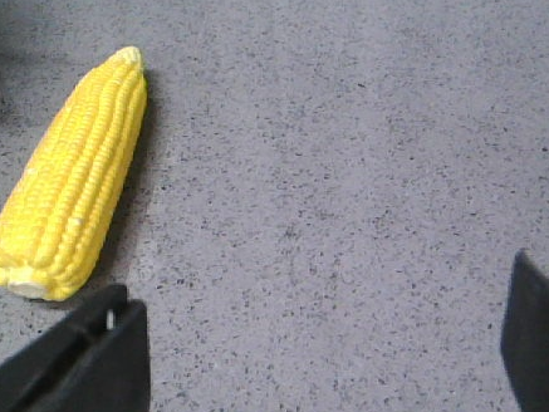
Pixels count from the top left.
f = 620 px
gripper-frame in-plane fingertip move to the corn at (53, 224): 12.6 cm to the left, 6.4 cm down
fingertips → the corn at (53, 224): 21.9 cm
